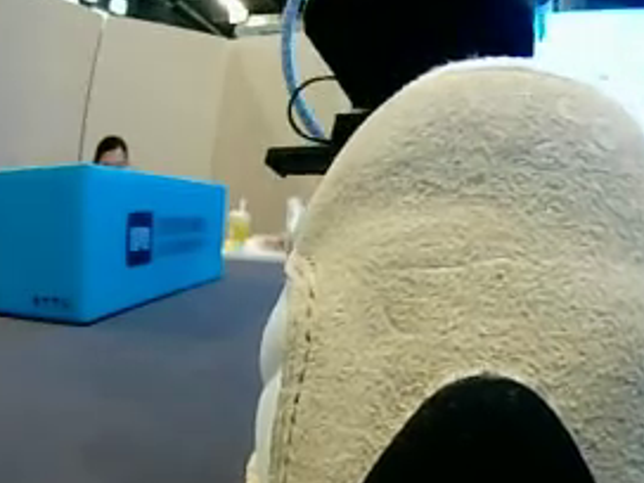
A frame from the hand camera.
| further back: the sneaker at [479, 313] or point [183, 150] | point [183, 150] |
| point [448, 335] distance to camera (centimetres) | 6.2 |
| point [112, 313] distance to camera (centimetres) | 46.8 |
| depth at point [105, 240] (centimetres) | 45.1 |
